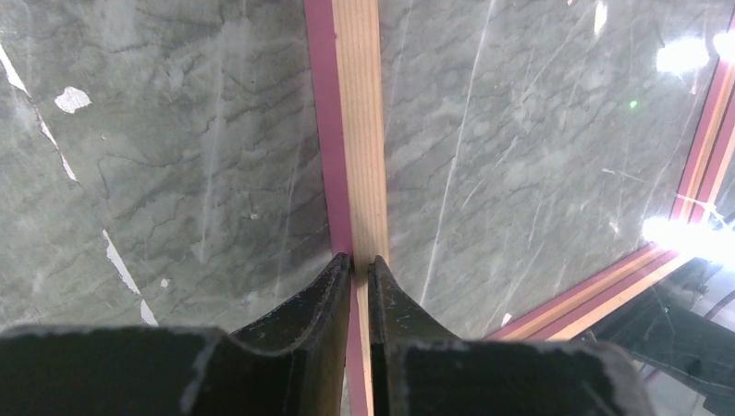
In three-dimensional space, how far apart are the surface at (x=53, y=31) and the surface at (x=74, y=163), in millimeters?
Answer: About 33 mm.
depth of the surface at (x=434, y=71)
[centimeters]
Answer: About 16.0 cm.
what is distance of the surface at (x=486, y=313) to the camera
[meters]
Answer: About 0.240 m.
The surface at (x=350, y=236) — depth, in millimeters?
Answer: About 146 mm.
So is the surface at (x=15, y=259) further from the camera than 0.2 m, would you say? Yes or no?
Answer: No.
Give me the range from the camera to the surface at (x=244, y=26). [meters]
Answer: About 0.120 m.
